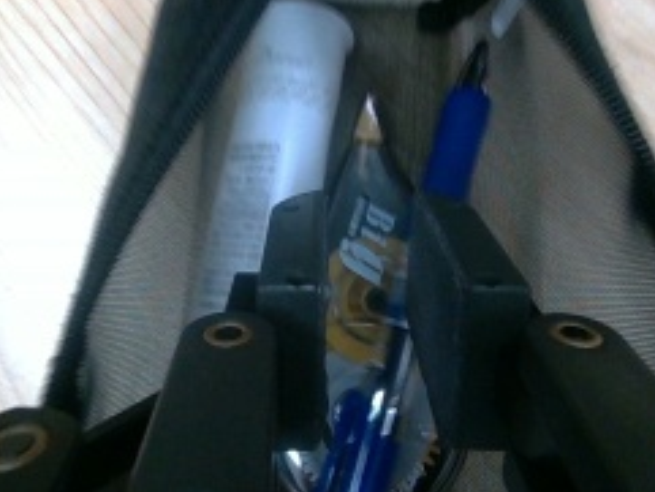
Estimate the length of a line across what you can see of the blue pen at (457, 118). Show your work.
True size ≈ 1.1 cm
Edges: (441, 114), (486, 125)
Size in the image = √((486 - 441)² + (125 - 114)²) = 46 px
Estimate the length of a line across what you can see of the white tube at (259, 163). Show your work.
True size ≈ 2.8 cm
Edges: (209, 152), (323, 177)
Size in the image = √((323 - 209)² + (177 - 152)²) = 117 px
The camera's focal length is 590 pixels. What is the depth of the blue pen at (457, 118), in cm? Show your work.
Distance = focal length · true size / size in the image = 590 · 1.1 / 46 = 14.1 cm
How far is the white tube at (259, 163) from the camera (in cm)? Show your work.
Distance = focal length · true size / size in the image = 590 · 2.8 / 117 = 14.1 cm
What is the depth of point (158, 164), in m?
0.079
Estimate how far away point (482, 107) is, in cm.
14.5
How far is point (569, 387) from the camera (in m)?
0.062
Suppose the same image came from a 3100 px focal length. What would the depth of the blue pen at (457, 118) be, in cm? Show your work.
Distance = focal length · true size / size in the image = 3100 · 1.1 / 46 = 74.1 cm
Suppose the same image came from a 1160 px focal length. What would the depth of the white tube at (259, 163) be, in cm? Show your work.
Distance = focal length · true size / size in the image = 1160 · 2.8 / 117 = 27.8 cm
